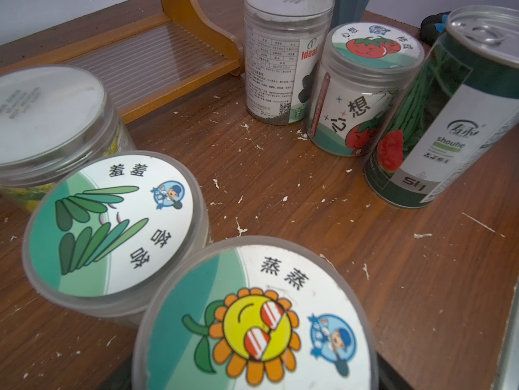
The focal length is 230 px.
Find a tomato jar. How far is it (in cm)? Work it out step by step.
Pixel: (372, 56)
Edges: (320, 65), (390, 106)
Size in pixels = √((390 − 320)² + (106 − 65)²) = 81 px
Actual size ≈ 7.2 cm
Distance from the camera = focal length × actual size ÷ size in pixels = 230 × 7.2 ÷ 81 = 20.4 cm
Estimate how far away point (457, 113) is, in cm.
14.8
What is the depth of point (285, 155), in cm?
25.0
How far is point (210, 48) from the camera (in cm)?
33.3
